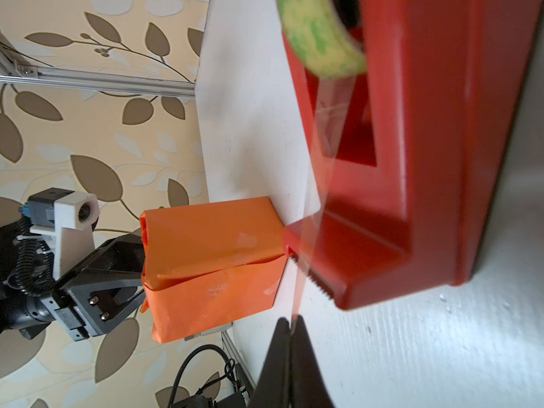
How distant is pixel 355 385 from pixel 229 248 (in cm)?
14.8

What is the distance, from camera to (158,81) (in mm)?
728

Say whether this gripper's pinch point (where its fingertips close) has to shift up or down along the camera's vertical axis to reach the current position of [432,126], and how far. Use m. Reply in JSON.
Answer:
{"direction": "up", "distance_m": 0.068}

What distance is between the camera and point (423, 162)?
0.202 feet

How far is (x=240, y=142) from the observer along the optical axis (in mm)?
362

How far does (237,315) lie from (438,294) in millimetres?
232

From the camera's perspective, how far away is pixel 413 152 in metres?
0.06

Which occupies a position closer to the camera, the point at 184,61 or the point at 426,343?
the point at 426,343

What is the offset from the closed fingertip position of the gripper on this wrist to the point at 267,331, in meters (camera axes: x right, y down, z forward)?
(-0.012, 0.134, 0.261)

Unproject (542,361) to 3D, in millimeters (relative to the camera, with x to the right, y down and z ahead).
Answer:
(98, 54, 77)

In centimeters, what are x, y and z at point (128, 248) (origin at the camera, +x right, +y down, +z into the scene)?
(-18.6, 5.4, 31.6)

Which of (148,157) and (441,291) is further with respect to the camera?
(148,157)

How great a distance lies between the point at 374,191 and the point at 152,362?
840 mm

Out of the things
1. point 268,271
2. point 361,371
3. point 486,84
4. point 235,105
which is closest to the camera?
point 486,84

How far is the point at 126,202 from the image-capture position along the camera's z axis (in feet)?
2.28

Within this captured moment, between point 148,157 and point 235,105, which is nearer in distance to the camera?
point 235,105

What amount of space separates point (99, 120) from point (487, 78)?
2.812ft

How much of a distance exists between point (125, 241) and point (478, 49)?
365mm

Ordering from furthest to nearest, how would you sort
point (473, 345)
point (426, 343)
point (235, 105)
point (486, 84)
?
point (235, 105) > point (426, 343) > point (473, 345) > point (486, 84)

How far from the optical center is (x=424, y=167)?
0.06 metres

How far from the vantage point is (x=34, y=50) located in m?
0.57

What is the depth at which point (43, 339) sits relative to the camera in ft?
2.00

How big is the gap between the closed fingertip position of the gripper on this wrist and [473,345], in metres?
0.09

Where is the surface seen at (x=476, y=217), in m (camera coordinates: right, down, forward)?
(0.074, 0.005, 0.078)

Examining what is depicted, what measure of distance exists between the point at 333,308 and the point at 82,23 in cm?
71.7

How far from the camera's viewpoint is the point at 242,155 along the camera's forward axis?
0.36 metres

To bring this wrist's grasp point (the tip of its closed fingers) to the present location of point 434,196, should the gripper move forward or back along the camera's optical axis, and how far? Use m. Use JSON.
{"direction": "back", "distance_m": 0.028}
